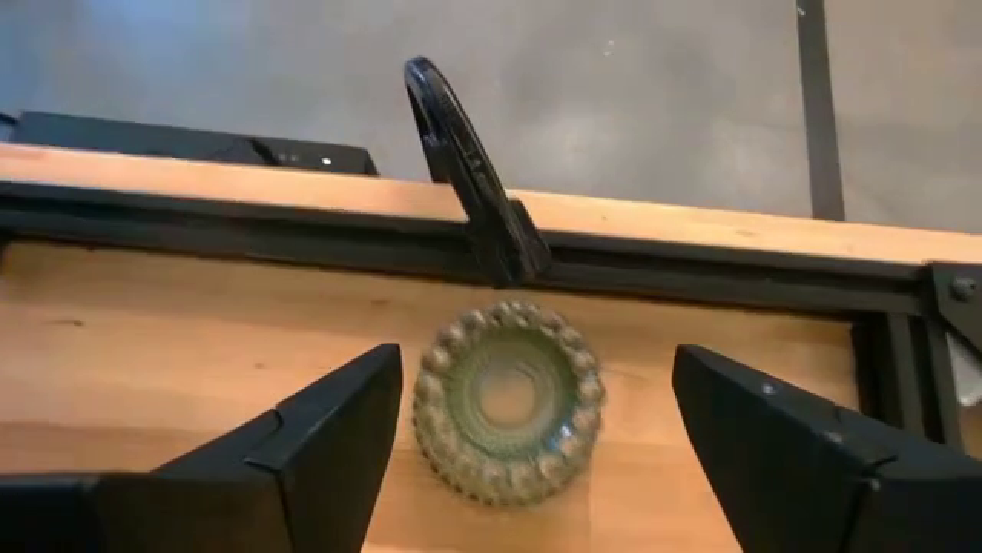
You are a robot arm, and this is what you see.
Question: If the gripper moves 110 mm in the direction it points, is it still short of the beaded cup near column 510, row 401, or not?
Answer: no

